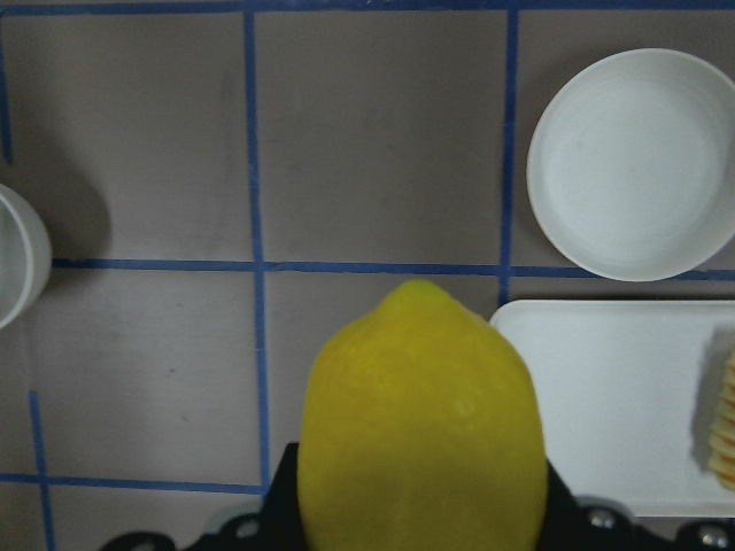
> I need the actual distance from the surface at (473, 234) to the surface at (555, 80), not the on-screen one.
15.3 cm
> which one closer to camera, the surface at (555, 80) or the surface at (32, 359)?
the surface at (555, 80)
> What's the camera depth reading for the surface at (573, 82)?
44.7 cm
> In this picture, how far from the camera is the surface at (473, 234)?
50.2 cm
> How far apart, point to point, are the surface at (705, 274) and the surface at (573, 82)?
22.1 cm
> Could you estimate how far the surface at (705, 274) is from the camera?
49.6 cm
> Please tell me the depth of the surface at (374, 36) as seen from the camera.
47.7 cm
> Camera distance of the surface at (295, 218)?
51.0 cm
